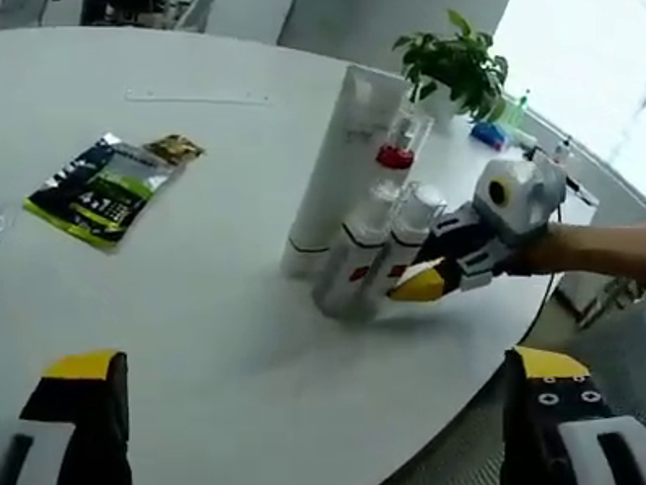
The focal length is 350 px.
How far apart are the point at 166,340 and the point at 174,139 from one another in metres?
0.289

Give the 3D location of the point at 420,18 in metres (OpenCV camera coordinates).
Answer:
(0.837, -1.839, 2.352)

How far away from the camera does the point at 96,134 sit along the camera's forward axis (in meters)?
0.354

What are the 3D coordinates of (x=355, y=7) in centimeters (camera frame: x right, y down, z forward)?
(32.9, -224.9, 275.3)

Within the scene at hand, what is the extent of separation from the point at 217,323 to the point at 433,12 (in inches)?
116.13

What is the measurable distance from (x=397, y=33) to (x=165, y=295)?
3.046 m

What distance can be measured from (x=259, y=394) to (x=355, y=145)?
0.607 ft

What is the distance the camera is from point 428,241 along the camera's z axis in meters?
0.328

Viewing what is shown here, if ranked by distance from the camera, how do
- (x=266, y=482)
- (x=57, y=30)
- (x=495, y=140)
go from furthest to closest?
(x=495, y=140) → (x=57, y=30) → (x=266, y=482)

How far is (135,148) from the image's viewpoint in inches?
13.97

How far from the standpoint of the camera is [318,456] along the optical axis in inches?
7.65

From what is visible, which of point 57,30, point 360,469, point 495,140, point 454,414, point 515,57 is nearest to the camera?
point 360,469

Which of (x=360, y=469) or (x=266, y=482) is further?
(x=360, y=469)

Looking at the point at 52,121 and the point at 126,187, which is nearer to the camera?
the point at 126,187

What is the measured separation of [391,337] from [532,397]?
0.223 m

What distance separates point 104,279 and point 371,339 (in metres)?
0.224

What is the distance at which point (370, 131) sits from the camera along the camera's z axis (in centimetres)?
23.3

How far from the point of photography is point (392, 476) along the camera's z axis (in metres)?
0.206

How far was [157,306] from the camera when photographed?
23.4cm

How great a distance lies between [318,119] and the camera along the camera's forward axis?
2.101 feet

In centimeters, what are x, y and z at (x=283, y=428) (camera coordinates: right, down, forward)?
(-2.5, 12.3, 20.2)

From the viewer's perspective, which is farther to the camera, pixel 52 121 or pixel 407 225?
pixel 52 121

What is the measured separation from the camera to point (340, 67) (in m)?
1.172
